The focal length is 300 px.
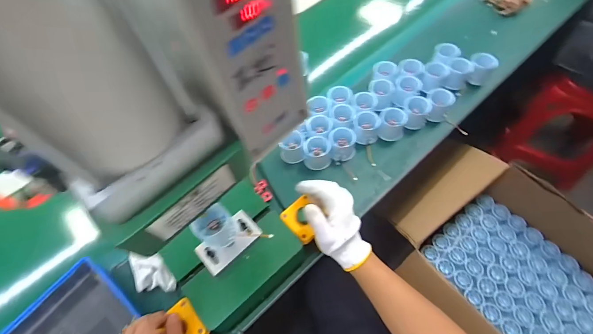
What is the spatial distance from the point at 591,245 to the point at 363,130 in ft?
2.628

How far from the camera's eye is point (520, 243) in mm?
1003

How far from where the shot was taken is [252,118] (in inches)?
10.55

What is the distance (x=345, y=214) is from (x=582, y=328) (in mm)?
909

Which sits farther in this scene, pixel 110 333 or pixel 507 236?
pixel 507 236

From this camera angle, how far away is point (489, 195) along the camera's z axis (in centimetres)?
110.2

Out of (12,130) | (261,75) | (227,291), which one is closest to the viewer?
(12,130)

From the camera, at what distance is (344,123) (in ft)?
2.143

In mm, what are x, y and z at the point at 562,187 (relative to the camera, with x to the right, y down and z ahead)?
(1480, 114, 1683)

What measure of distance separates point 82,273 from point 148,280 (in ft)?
0.419

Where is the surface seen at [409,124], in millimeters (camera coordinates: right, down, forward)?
(254, -96, 679)

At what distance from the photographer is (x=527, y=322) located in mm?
888

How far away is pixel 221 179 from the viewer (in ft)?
0.879

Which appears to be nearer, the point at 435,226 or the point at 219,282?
the point at 219,282

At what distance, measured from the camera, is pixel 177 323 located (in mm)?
427

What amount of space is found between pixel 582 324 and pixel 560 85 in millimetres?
903

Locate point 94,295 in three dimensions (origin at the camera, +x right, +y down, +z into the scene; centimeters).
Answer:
(-36.0, 22.9, 53.9)

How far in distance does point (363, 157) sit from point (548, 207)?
2.299ft

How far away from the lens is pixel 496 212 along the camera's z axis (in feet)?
3.500

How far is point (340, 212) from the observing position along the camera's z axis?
0.492m

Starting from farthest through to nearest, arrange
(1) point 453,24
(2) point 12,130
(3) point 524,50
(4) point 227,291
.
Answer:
(1) point 453,24
(3) point 524,50
(4) point 227,291
(2) point 12,130

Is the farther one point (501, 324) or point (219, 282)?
point (501, 324)

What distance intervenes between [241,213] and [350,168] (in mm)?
245
